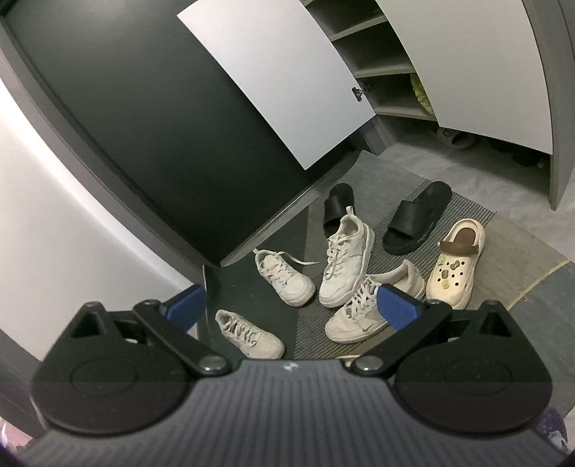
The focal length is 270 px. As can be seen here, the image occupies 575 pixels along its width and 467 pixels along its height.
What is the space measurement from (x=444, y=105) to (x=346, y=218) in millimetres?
445

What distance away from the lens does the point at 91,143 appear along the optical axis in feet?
2.845

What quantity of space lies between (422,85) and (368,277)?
0.601 m

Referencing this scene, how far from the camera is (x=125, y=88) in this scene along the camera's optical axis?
0.844 m

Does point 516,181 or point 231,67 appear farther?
point 231,67

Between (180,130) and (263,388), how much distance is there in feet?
3.730

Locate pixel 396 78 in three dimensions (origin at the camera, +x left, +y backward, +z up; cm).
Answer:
(-44.3, -94.4, 61.3)

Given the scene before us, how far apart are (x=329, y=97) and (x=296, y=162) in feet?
1.206

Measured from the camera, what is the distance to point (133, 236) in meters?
0.907

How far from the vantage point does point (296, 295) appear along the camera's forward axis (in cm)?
78.2

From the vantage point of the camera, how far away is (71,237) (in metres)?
0.640

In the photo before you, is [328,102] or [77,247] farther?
[328,102]

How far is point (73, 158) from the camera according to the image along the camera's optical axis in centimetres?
71.4

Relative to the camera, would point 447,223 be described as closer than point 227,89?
Yes

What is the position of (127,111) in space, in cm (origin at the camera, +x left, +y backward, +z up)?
(68.4, -88.9, 46.9)

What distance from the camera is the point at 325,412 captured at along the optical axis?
41mm

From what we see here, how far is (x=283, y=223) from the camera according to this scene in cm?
120.5

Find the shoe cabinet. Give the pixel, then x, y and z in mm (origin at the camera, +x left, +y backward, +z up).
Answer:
(388, 83), at (-402, -947, 586)
